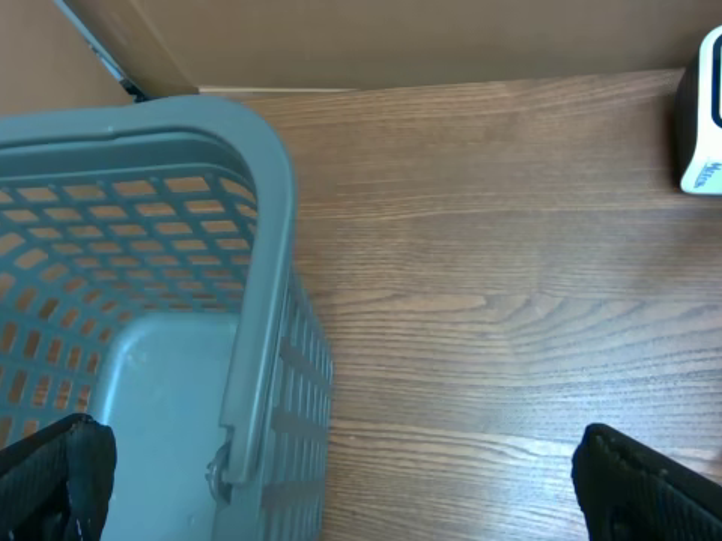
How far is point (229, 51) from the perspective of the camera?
2.027 feet

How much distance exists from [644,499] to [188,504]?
17.16 inches

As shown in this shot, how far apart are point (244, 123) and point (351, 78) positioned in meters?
0.436

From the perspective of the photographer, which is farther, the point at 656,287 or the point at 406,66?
the point at 406,66

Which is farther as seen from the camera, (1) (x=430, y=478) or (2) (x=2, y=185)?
(1) (x=430, y=478)

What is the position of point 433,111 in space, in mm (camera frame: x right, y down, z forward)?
(81, -178, 553)

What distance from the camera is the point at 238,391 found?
175 mm

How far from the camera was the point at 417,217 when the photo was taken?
50.6 cm

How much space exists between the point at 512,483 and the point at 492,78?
43.2 cm

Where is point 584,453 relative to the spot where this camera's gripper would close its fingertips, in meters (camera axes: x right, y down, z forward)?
(0.048, 0.001, 0.000)

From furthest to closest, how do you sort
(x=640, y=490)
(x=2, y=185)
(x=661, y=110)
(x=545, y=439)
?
(x=661, y=110)
(x=545, y=439)
(x=2, y=185)
(x=640, y=490)

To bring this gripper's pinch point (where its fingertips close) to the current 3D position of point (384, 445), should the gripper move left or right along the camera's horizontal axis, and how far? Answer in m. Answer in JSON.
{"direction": "right", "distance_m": 0.025}

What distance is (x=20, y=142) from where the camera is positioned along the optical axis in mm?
255

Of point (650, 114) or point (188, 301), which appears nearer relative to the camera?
point (188, 301)

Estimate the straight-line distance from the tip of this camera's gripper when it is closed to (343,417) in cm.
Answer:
36.1

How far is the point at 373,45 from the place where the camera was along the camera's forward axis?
56.8cm

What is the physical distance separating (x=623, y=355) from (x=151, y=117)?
40.1 centimetres

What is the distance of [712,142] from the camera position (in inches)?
16.26

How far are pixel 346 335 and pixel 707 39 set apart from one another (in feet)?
1.316

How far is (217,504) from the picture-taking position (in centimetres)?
16.5

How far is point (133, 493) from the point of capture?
435 mm

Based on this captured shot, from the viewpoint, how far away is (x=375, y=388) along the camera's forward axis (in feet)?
1.468

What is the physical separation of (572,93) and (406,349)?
326mm

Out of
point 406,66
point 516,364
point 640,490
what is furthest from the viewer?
point 406,66

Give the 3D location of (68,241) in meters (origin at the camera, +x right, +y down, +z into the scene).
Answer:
(-0.218, -0.022, 0.353)

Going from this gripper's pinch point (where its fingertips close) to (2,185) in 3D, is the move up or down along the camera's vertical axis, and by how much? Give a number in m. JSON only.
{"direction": "up", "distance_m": 0.086}

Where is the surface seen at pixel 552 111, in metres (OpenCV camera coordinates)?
(0.201, -0.167, 0.523)
